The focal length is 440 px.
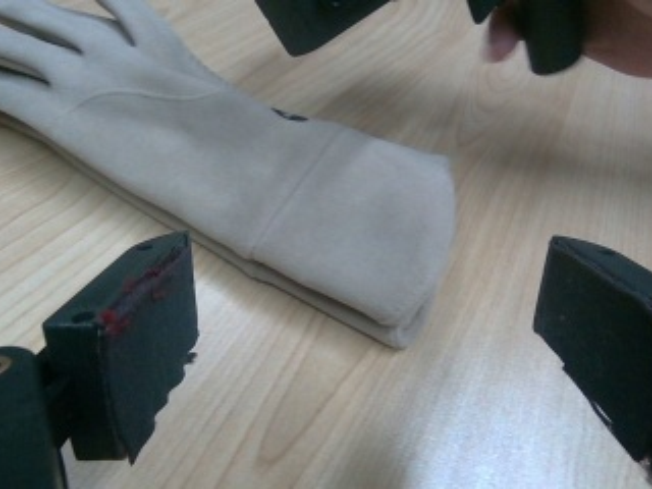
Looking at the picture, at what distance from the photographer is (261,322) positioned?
150 mm

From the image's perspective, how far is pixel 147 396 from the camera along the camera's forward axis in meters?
0.075

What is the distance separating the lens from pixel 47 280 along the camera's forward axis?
0.150 meters

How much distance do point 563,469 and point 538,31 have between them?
0.163 m

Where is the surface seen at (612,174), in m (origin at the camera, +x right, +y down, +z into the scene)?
(0.157, -0.038, 0.240)

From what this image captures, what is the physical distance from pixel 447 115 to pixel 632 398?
21.3 cm

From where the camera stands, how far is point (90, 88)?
17.7 centimetres

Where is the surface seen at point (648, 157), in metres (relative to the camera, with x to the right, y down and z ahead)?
(0.189, -0.051, 0.256)

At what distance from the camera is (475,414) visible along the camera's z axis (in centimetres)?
13.8

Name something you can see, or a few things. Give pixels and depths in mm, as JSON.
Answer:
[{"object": "cuff", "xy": [373, 231], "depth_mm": 156}]

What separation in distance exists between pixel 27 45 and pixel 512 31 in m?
0.205

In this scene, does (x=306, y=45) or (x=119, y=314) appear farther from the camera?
(x=306, y=45)

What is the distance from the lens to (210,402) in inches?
5.10

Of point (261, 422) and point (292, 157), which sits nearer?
point (261, 422)

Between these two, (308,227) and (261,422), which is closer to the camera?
(261,422)

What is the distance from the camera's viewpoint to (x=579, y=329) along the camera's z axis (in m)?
0.084

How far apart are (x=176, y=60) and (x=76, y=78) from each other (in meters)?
0.040

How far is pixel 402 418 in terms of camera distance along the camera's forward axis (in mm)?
134
